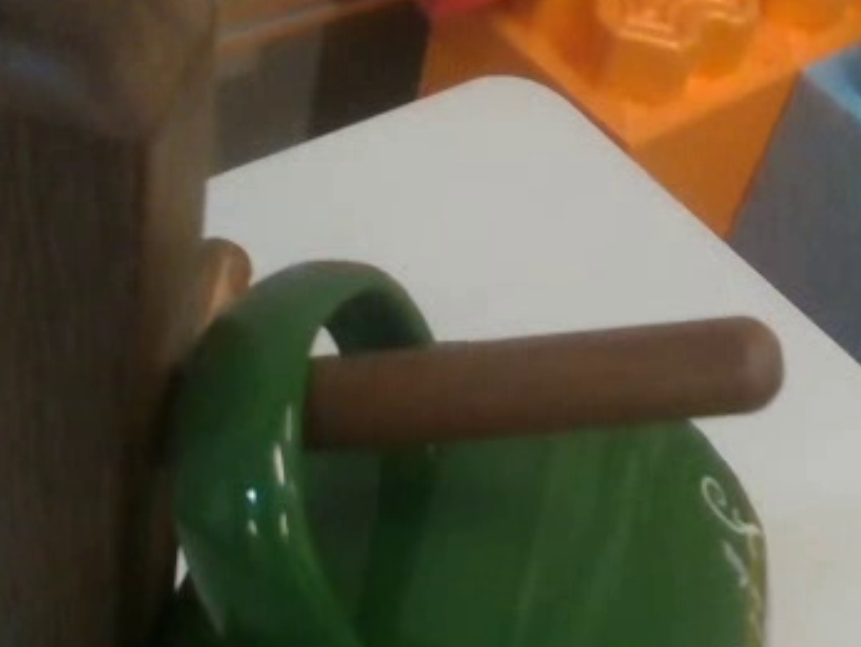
I need the length of the wooden peg near x=693, y=369. Report lengths in meters.
Around 0.047 m long.
Find the depth of the wooden peg near x=693, y=369. Report lengths in meters.
About 0.136 m.
